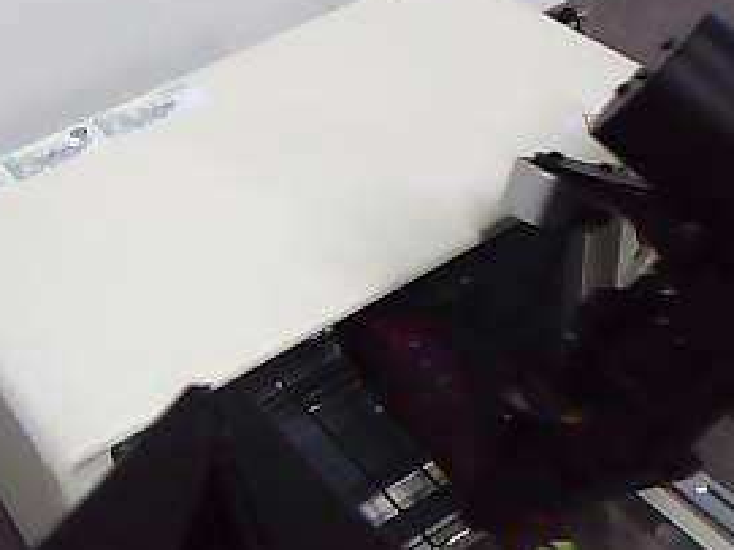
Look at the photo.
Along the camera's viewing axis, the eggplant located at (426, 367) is 61.3 centimetres out.
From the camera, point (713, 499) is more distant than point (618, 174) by 15.0 centimetres.
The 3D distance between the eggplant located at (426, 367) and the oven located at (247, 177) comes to 12.7 centimetres.
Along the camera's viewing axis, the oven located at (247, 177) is 59.1 centimetres out.
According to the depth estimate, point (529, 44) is 66.3 centimetres from the camera.
